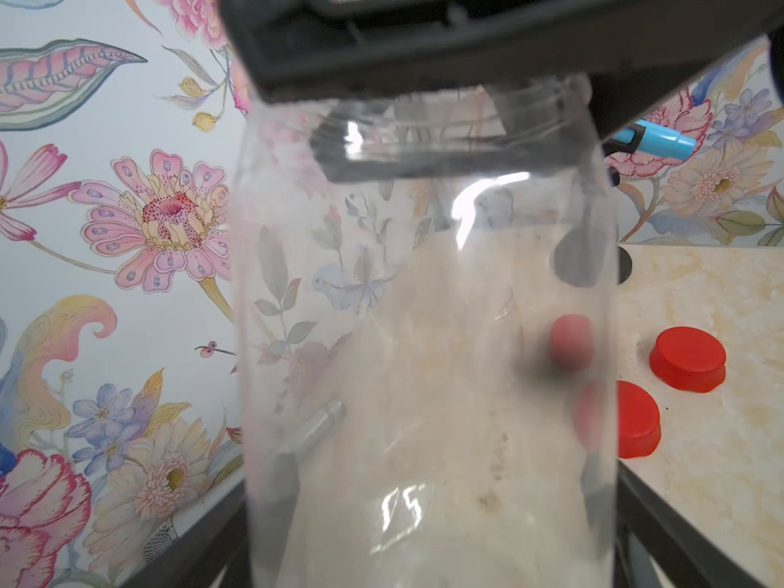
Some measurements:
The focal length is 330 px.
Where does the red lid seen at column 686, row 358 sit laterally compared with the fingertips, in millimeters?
right 275
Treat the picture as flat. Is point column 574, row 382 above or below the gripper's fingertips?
above
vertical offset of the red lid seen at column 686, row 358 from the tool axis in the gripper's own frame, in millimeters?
down 147
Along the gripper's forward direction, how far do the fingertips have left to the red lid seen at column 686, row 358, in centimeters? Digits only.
23.3
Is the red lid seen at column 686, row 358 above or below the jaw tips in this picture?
above
